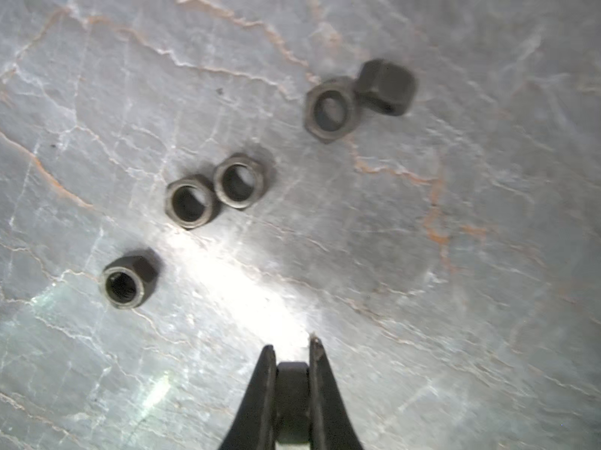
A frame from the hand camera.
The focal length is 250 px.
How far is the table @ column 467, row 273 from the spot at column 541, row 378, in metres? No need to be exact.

About 0.07 m apart.

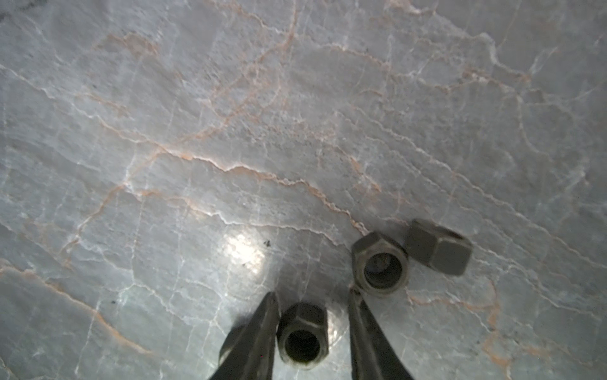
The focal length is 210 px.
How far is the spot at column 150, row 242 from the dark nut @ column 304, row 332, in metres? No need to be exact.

About 0.08 m apart.

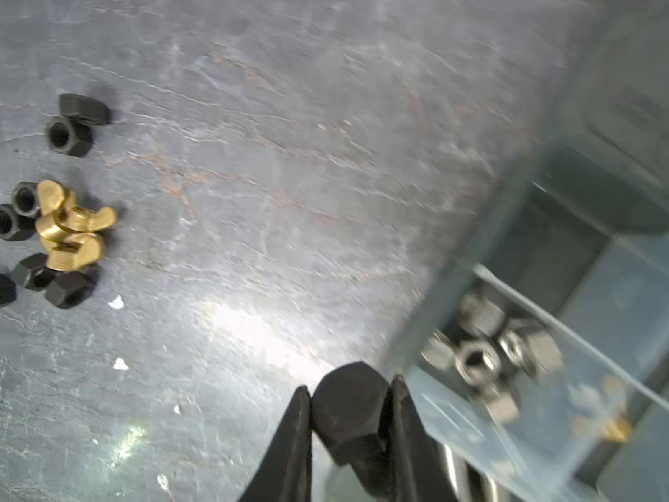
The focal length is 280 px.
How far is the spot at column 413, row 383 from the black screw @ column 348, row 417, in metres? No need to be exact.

About 0.09 m apart.

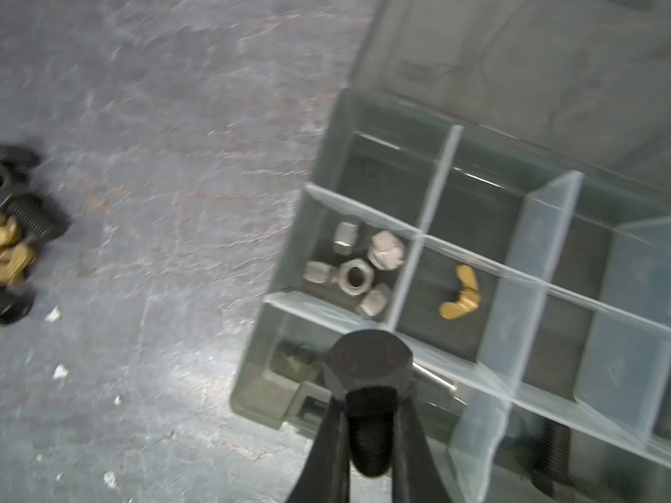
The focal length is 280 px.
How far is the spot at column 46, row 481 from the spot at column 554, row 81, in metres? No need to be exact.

About 0.48 m apart.

